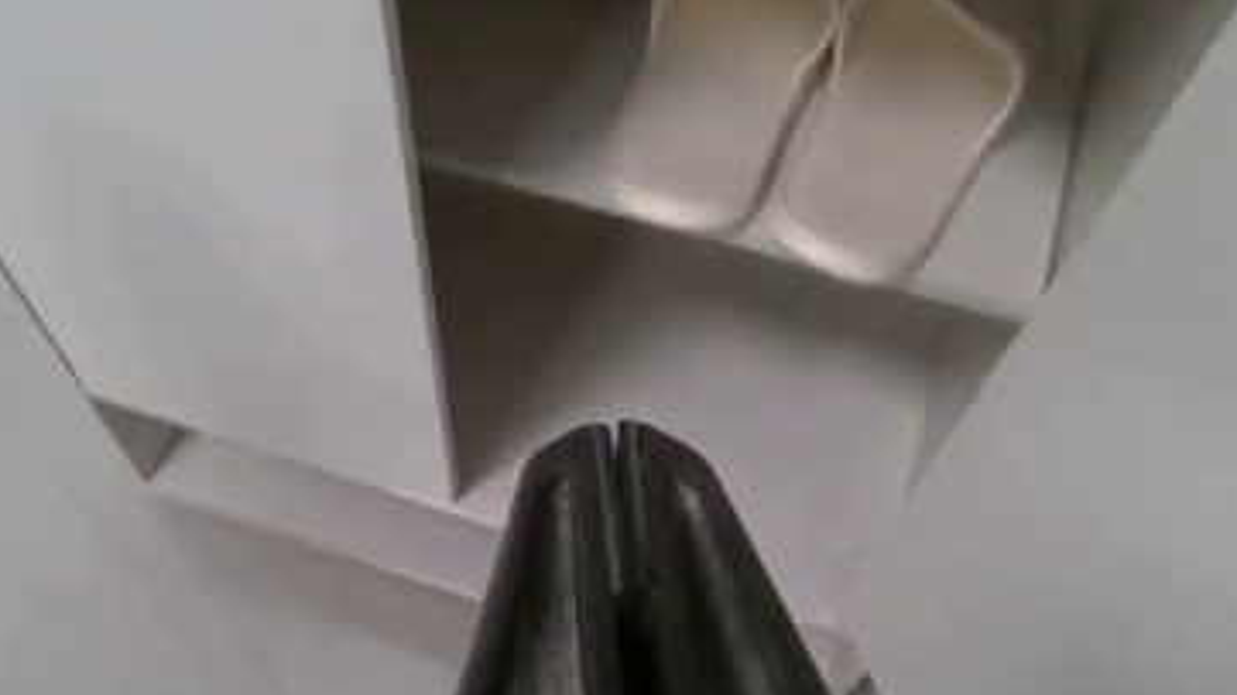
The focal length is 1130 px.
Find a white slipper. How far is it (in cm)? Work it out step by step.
Location: (940, 25)
Endpoints: (831, 78), (1002, 139)
Apparent size = √((1002 − 831)² + (139 − 78)²) = 182 px
Real size ≈ 9.0 cm
Depth = focal length × real size ÷ apparent size = 1130 × 9.0 ÷ 182 = 55.9 cm
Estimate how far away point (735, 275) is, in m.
0.821
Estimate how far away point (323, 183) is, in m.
0.511
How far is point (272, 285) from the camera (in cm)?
60.3
